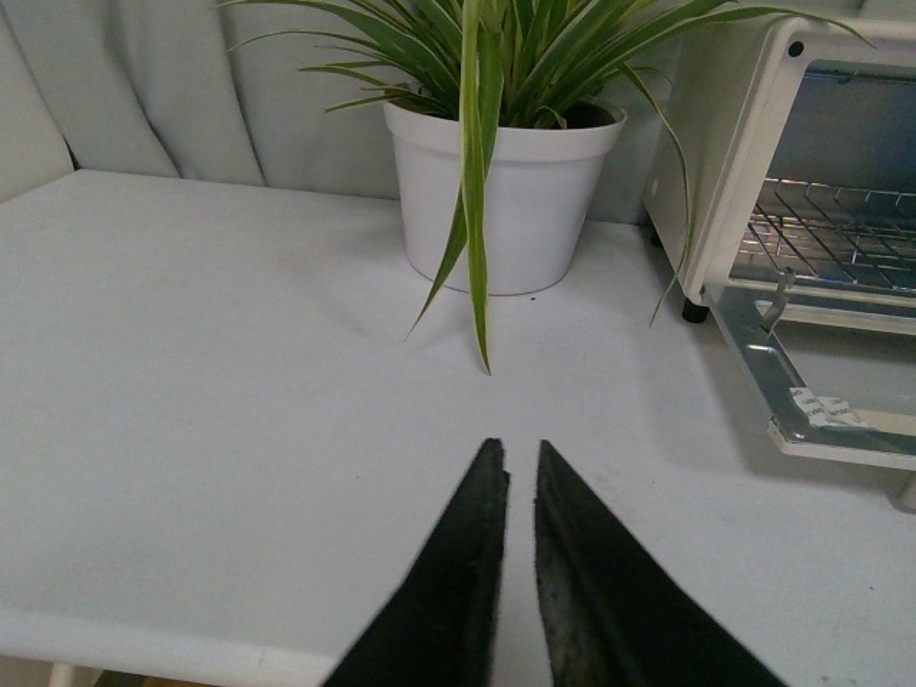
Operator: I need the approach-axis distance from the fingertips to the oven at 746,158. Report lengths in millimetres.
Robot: 278 millimetres
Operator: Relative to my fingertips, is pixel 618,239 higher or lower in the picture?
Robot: higher
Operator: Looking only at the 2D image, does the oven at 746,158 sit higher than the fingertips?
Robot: yes
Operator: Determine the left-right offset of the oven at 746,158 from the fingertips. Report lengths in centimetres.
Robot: right: 16.6 centimetres
